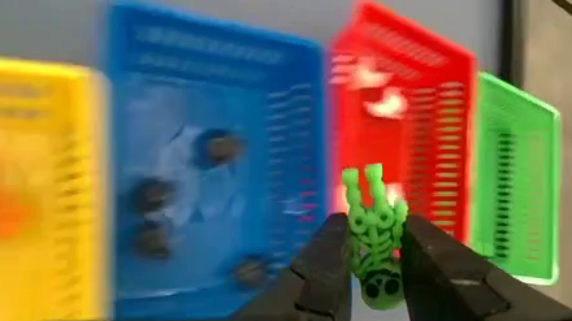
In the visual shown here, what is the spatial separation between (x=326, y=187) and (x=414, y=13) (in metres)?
0.209

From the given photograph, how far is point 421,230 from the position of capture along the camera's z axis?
3.52 inches

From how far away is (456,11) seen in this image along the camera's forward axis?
0.381 m

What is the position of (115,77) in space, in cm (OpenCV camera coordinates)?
(-8.3, -4.1, 21.8)

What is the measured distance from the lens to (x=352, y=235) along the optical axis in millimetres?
96

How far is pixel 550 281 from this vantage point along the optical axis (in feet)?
1.031

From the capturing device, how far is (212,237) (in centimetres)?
24.8

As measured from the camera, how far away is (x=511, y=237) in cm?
35.2

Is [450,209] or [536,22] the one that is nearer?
[450,209]

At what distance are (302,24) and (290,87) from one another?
0.224ft

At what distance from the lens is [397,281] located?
95mm

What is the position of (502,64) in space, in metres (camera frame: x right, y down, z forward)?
(0.217, -0.096, 0.404)

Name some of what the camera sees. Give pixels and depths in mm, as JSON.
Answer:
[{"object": "green skeleton trinket", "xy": [373, 247], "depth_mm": 95}]

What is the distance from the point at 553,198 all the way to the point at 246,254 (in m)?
0.261

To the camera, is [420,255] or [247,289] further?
[247,289]

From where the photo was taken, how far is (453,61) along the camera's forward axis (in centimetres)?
30.0

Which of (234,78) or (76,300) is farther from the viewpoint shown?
(234,78)

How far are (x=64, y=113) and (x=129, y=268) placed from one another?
0.273 feet
